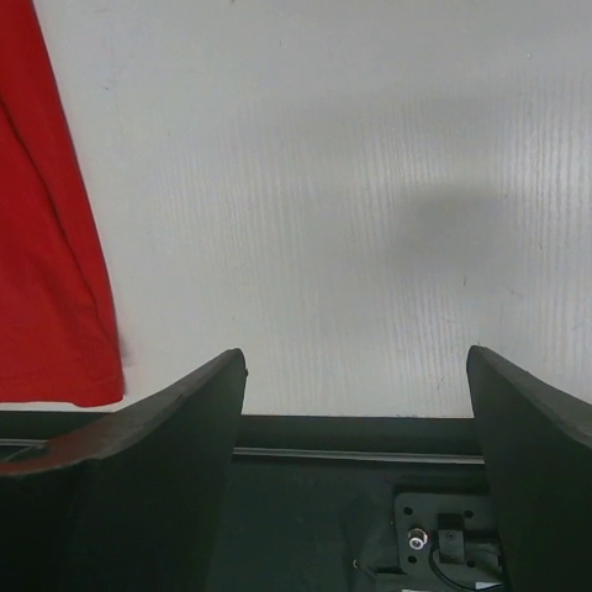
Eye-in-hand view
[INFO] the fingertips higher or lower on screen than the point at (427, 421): higher
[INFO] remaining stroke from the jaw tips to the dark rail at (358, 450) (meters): 0.050
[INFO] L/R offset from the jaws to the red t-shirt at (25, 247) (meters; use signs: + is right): -0.232
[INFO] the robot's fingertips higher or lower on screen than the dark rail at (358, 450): higher
